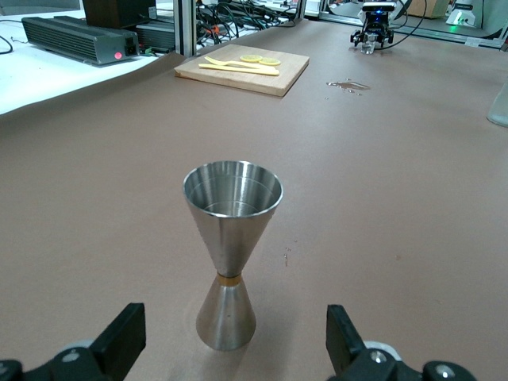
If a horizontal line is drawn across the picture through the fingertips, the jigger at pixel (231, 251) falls above it.
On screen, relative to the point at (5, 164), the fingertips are lower.
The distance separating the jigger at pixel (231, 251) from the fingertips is 4 centimeters.
